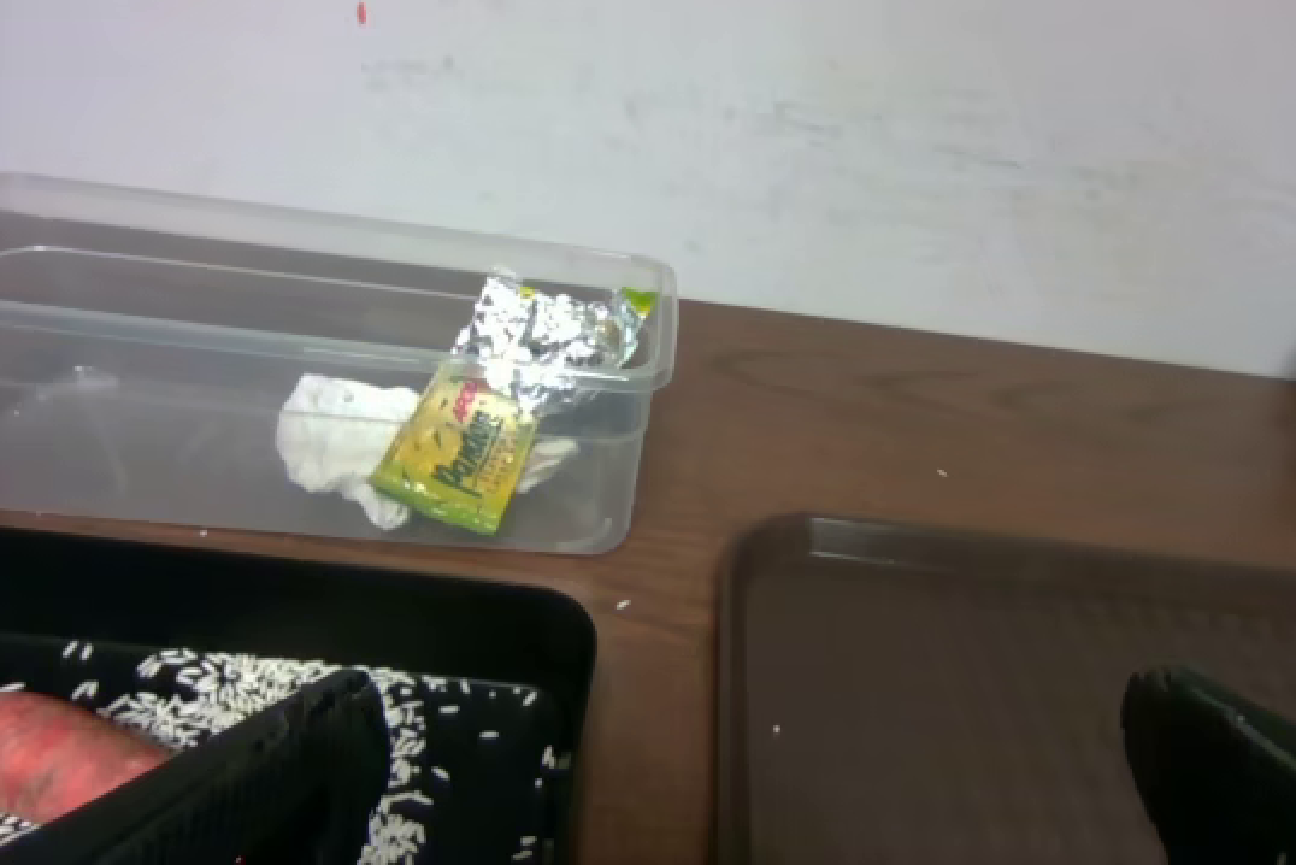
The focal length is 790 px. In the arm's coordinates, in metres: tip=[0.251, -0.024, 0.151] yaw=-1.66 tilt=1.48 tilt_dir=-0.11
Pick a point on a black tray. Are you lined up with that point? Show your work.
Black tray: pixel (116, 596)
Going straight down, the gripper lands: below the picture
Error right in the picture ≈ -0.193 m
Error up in the picture ≈ 0.132 m
Picture right, in the arm's axes = (cos(yaw), sin(yaw)) = (cos(-1.66), sin(-1.66)) = (-0.089, -0.996)
Picture up, in the arm's axes = (-sin(yaw), cos(yaw)) = (0.996, -0.089)
Move = error right × picture right + error up × picture up = -0.193 × (-0.089, -0.996) + 0.132 × (0.996, -0.089) = (0.149, 0.180) m
Target = tip + move = (0.251, -0.024) + (0.149, 0.180) = (0.400, 0.156) m
Distance to move = √(0.149² + 0.180²) = 0.234 m
Lined up (within 0.02 m)? 0.234 ≥ 0.02, so no
